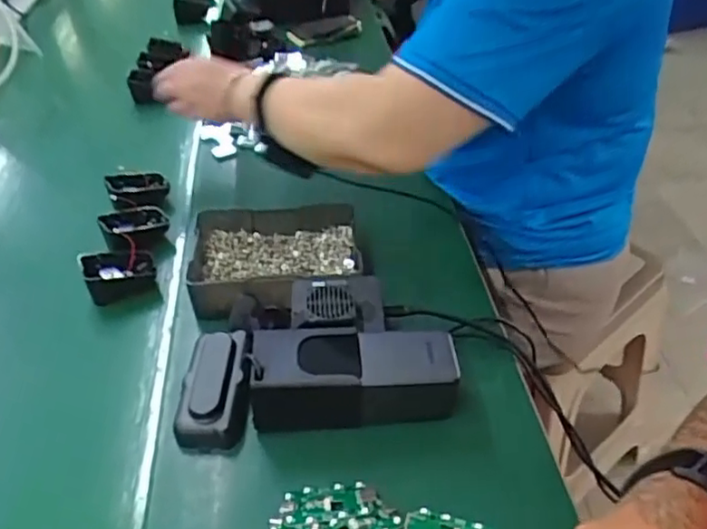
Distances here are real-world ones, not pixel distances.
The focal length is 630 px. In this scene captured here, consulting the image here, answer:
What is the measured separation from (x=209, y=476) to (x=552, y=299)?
47.7cm

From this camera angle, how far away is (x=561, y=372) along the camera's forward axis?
2.850ft

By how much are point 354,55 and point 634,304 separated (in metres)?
0.762

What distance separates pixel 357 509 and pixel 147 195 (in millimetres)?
474

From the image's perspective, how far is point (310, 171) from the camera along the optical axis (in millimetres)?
665

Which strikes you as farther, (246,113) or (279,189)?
(279,189)

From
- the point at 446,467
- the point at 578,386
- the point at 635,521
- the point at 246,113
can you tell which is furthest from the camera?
the point at 578,386

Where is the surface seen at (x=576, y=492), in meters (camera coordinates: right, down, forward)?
(0.401, 0.409, 1.133)

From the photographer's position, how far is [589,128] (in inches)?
26.24

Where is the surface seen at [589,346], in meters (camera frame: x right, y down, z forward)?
(0.326, 0.113, 0.871)

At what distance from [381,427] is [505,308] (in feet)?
1.084

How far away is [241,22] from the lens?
3.552 ft

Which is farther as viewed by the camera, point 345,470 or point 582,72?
point 582,72

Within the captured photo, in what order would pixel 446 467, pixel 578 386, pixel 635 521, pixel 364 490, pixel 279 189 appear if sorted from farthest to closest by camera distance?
pixel 578 386 → pixel 279 189 → pixel 446 467 → pixel 364 490 → pixel 635 521

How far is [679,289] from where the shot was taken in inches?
65.20

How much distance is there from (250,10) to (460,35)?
68.3 cm

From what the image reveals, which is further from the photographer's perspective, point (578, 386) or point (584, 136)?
point (578, 386)

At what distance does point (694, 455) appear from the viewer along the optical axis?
0.330 m

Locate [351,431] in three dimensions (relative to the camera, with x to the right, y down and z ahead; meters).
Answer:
(-0.002, 0.130, 0.490)

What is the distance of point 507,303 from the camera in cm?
76.8

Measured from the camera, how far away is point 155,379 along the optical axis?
54.6 centimetres

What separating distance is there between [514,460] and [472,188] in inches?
12.93

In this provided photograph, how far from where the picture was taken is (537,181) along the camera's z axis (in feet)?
2.306
